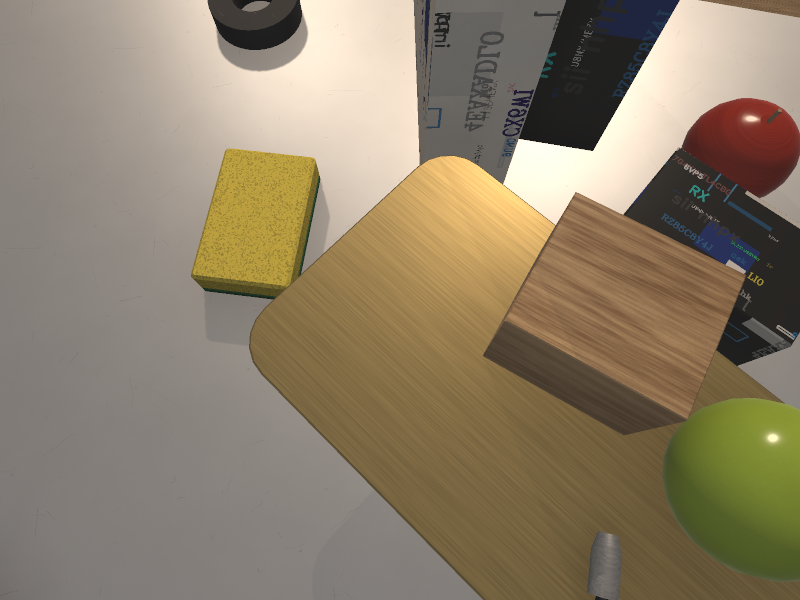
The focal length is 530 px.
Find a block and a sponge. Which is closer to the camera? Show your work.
Block: pixel (617, 319), depth ≈ 19.9 cm
Sponge: pixel (257, 224), depth ≈ 33.6 cm
Comparison: 19.9 < 33.6
Answer: block
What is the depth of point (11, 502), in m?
0.305
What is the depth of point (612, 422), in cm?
23.4
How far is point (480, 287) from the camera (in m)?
0.265
